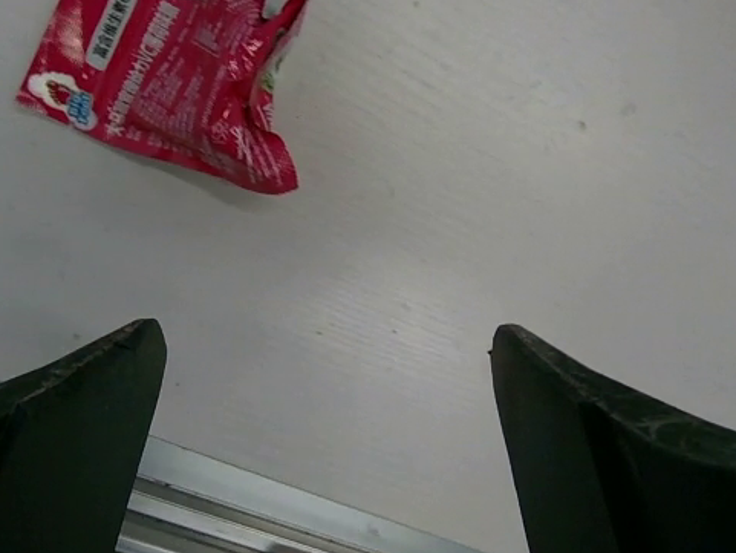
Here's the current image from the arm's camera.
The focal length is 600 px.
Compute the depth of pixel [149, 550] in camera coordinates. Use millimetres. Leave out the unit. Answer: 265
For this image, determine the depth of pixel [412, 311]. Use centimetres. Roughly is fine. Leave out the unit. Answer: 25
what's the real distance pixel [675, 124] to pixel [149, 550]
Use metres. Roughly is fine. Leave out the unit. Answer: 0.29
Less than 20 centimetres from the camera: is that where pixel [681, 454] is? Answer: Yes
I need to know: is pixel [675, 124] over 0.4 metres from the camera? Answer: No
